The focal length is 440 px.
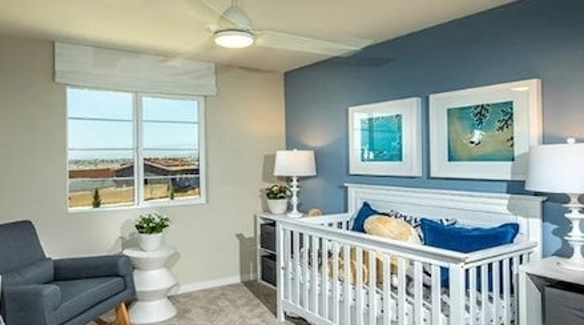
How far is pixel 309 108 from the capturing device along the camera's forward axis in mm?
4574

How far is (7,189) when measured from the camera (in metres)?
3.33

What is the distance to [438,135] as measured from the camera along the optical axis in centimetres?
331

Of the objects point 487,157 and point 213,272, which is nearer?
point 487,157

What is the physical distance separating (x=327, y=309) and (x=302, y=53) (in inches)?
89.5

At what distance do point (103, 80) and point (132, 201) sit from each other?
111 cm

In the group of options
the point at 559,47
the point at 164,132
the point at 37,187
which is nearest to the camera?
the point at 559,47

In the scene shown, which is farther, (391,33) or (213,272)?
(213,272)

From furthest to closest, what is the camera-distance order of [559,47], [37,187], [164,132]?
[164,132]
[37,187]
[559,47]

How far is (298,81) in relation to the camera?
4723 mm

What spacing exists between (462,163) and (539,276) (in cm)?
99

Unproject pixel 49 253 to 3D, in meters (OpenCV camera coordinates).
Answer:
(-2.02, 0.76, 3.50)

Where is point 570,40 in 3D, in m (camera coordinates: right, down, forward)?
(1.56, -0.68, 2.63)

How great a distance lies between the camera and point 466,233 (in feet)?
9.05

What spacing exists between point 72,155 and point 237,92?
5.64 ft

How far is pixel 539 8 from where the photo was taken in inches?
109

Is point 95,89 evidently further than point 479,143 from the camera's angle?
Yes

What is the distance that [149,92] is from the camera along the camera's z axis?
4.07m

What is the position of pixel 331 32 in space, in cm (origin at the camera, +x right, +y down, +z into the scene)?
(29, -97, 340)

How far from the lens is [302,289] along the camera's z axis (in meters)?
3.26

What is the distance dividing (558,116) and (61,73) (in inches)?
140

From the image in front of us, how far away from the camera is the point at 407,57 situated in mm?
3572

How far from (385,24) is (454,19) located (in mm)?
468
